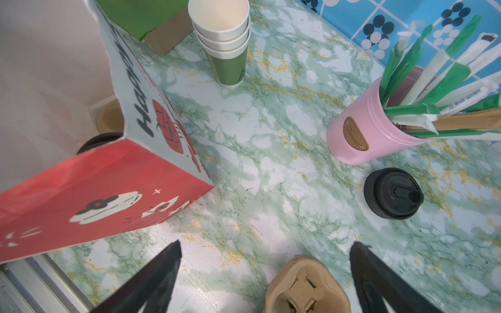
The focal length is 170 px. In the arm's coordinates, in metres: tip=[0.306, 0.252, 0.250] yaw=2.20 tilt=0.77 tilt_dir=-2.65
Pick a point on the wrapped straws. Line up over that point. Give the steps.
Wrapped straws: pixel (439, 75)
Where the gripper would land: (244, 222)
Offset right in the picture ≈ 0.180 m
Offset up in the picture ≈ 0.142 m
Picture right, in the arm's axes = (cos(yaw), sin(yaw)) = (cos(2.20), sin(2.20)) = (-0.589, 0.808)
Picture up, in the arm's axes = (-sin(yaw), cos(yaw)) = (-0.808, -0.589)
Move = offset right * picture right + offset up * picture up = 0.180 * (-0.589, 0.808) + 0.142 * (-0.808, -0.589) = (-0.221, 0.062) m
New position = tip + move = (0.306, 0.252) + (-0.221, 0.062) = (0.085, 0.314) m
Length of the move = sqrt((-0.221)^2 + 0.062^2) = 0.230 m
Lined up already (within 0.02 m)? 0.230 >= 0.02, so no
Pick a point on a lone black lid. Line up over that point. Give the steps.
Lone black lid: pixel (392, 196)
Where the gripper would land: (244, 222)
Offset right in the picture ≈ 0.269 m
Offset up in the picture ≈ 0.045 m
Picture right, in the arm's axes = (cos(yaw), sin(yaw)) = (cos(2.20), sin(2.20)) = (-0.589, 0.808)
Picture up, in the arm's axes = (-sin(yaw), cos(yaw)) = (-0.808, -0.589)
Move = offset right * picture right + offset up * picture up = 0.269 * (-0.589, 0.808) + 0.045 * (-0.808, -0.589) = (-0.195, 0.191) m
New position = tip + move = (0.306, 0.252) + (-0.195, 0.191) = (0.111, 0.443) m
Length of the move = sqrt((-0.195)^2 + 0.191^2) = 0.273 m
Lined up already (within 0.02 m)? 0.273 >= 0.02, so no
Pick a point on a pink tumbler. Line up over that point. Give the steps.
Pink tumbler: pixel (365, 130)
Where the gripper would land: (244, 222)
Offset right in the picture ≈ 0.169 m
Offset up in the picture ≈ 0.127 m
Picture right, in the arm's axes = (cos(yaw), sin(yaw)) = (cos(2.20), sin(2.20)) = (-0.589, 0.808)
Picture up, in the arm's axes = (-sin(yaw), cos(yaw)) = (-0.808, -0.589)
Move = offset right * picture right + offset up * picture up = 0.169 * (-0.589, 0.808) + 0.127 * (-0.808, -0.589) = (-0.202, 0.062) m
New position = tip + move = (0.306, 0.252) + (-0.202, 0.062) = (0.104, 0.314) m
Length of the move = sqrt((-0.202)^2 + 0.062^2) = 0.211 m
Lined up already (within 0.02 m)? 0.211 >= 0.02, so no
